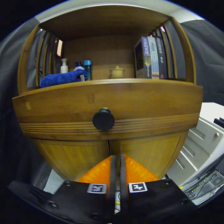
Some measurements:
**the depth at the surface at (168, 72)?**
40.4 cm

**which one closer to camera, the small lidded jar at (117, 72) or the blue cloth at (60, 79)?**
the blue cloth

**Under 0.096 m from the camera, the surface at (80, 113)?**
nope

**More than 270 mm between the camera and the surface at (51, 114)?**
nope

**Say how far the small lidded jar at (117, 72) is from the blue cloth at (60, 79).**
31.2 cm

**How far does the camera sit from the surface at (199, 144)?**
37.3 cm

